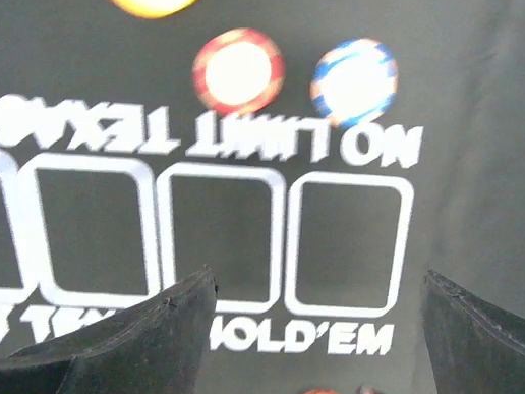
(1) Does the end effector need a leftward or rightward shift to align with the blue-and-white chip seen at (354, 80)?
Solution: right
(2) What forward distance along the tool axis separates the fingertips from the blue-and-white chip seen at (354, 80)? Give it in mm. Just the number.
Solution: 111
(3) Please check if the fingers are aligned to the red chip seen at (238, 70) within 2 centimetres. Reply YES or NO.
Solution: NO
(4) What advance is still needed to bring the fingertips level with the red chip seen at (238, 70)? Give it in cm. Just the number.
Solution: 10.8
